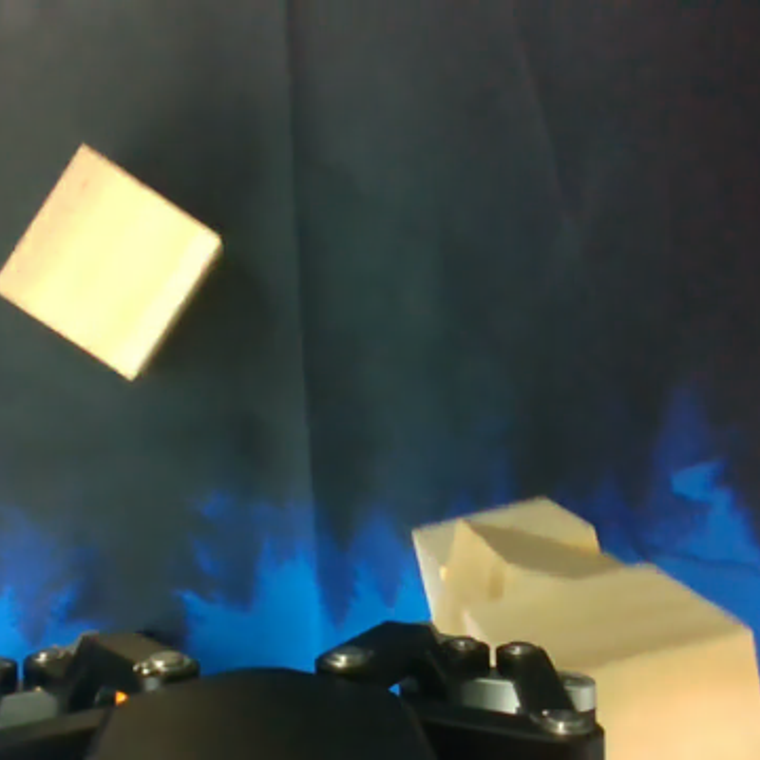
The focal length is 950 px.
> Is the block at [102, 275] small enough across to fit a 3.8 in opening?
yes
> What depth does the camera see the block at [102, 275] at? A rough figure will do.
0.34 m
